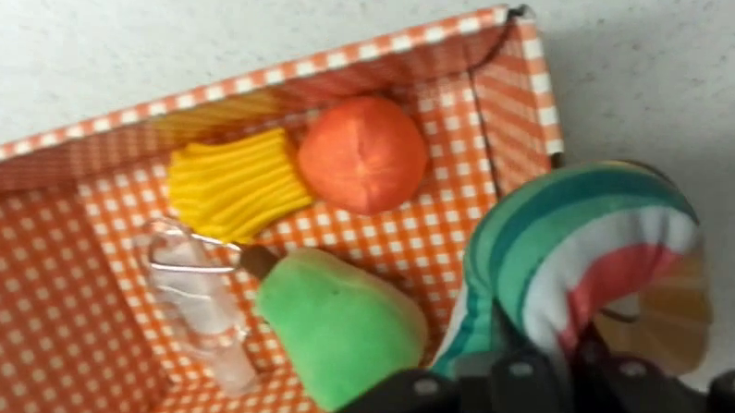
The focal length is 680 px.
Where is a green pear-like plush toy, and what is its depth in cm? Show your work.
Pixel: (343, 330)
Edges: (280, 338), (379, 279)
Size in the image = sqrt((379 - 280)^2 + (338 - 279)^2) = 115 px
Physical size ≈ 5.2 cm
Depth = focal length * physical size / size in the image = 680 * 5.2 / 115 = 30.7 cm
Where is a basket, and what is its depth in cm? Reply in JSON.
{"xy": [16, 338], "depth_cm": 30.9}
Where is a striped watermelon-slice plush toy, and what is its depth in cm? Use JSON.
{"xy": [578, 218], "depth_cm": 13.8}
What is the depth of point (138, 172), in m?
0.34
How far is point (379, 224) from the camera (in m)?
0.33
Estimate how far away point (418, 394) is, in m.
0.12
